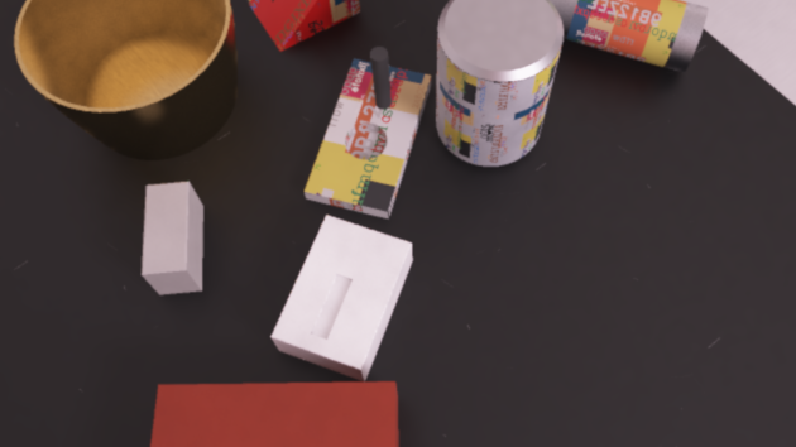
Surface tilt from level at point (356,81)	0 degrees
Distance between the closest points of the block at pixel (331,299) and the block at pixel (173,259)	2.5 inches
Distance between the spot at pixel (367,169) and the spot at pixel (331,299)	4.0 inches
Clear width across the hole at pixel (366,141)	1.2 inches
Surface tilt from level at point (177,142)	79 degrees
